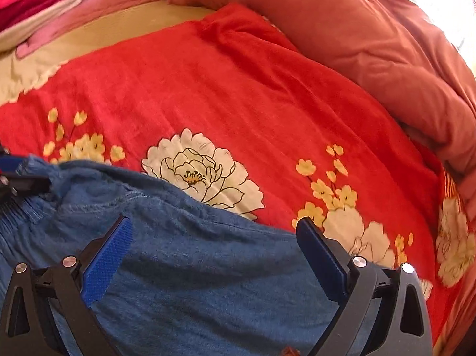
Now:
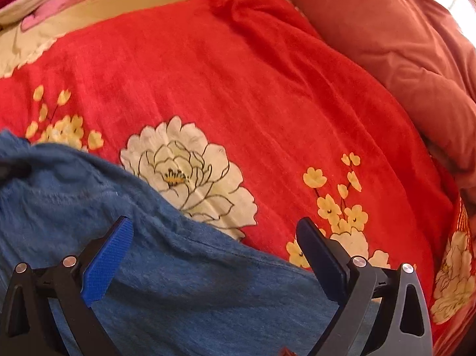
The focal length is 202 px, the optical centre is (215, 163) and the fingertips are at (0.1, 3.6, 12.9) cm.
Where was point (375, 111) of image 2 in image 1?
[351, 107]
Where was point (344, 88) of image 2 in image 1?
[321, 91]
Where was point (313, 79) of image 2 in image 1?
[294, 86]
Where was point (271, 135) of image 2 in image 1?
[265, 137]
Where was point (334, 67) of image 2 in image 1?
[311, 74]
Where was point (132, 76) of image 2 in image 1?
[142, 97]
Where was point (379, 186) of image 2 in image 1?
[363, 169]
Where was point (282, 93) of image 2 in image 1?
[269, 102]
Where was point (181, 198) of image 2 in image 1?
[200, 193]
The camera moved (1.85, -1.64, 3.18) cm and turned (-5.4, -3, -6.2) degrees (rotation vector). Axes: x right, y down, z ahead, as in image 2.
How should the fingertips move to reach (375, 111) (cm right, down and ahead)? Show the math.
Same point in image 1: (351, 107)
Lens distortion: too large to triangulate
Estimated depth ~ 18.8 cm
Right of the camera ~ 20.1 cm
Down from the camera ~ -6.5 cm
From the fingertips = (right, down, depth) - fingertips = (20.1, -6.5, 18.8) - (0.1, 3.6, 12.9) = (20.0, -10.1, 5.9) cm
Would the fingertips close on that exact spot? no
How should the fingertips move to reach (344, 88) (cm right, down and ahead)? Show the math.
Same point in image 1: (321, 91)
Lens distortion: too large to triangulate
Estimated depth ~ 20.3 cm
Right of the camera ~ 16.2 cm
Down from the camera ~ -9.3 cm
From the fingertips = (right, down, depth) - fingertips = (16.2, -9.3, 20.3) - (0.1, 3.6, 12.9) = (16.1, -12.9, 7.4) cm
Would the fingertips close on that exact spot? no
